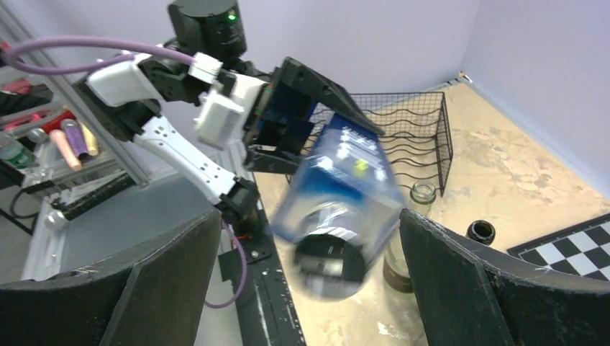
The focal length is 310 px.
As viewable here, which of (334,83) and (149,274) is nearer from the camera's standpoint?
(149,274)

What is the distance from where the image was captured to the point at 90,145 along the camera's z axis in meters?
1.06

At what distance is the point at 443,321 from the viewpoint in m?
0.10

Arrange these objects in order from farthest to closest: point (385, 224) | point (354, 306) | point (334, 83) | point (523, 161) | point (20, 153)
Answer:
point (20, 153)
point (523, 161)
point (354, 306)
point (334, 83)
point (385, 224)

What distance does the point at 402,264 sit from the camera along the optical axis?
1.657ft

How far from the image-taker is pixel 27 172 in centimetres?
101.5

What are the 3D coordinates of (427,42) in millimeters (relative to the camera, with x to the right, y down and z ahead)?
(339, -389, 901)

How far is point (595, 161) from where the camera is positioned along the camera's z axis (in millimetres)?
694

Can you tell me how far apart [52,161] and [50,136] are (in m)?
0.12

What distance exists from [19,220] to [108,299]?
8.171ft

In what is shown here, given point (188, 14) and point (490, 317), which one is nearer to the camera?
point (490, 317)

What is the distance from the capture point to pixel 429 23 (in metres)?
0.86

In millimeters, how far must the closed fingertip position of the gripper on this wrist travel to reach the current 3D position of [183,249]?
59

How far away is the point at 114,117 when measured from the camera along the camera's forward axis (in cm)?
52.9

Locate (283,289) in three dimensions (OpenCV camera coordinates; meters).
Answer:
(-0.056, 0.230, 0.641)

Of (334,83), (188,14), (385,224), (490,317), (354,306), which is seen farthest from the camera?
(354,306)

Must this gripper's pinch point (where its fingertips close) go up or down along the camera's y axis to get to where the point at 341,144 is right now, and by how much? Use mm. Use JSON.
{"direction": "up", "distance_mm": 49}

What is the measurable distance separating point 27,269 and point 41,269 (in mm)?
39

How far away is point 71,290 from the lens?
0.06 meters

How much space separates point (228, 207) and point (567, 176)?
2.510 ft

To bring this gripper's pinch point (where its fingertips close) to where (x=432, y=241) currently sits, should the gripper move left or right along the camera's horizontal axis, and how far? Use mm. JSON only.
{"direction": "right", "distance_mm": 46}

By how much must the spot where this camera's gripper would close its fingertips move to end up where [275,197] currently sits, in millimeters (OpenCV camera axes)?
(-87, 24, 648)

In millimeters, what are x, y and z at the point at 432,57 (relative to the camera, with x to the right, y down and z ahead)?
(370, -364, 944)

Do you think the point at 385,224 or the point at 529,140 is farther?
the point at 529,140

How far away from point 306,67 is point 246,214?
42.5cm

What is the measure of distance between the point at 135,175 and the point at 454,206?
2.672 feet

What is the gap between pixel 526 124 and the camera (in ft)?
2.69
